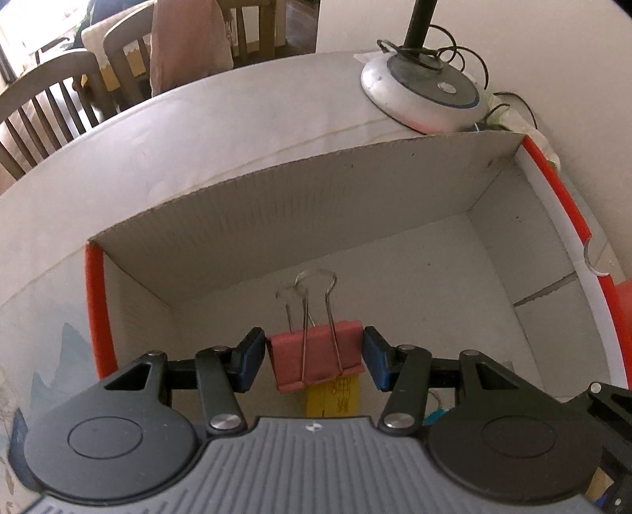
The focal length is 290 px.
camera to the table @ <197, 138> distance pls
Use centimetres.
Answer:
Close to 26.8 centimetres.
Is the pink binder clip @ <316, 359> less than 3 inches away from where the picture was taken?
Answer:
no
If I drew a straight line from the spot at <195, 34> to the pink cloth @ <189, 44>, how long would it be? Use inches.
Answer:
I'd say 1.2 inches.
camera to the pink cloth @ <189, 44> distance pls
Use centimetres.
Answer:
I'd say 53.8 centimetres.
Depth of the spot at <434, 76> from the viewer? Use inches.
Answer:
Its depth is about 11.6 inches.
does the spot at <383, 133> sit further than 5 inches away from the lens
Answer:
yes
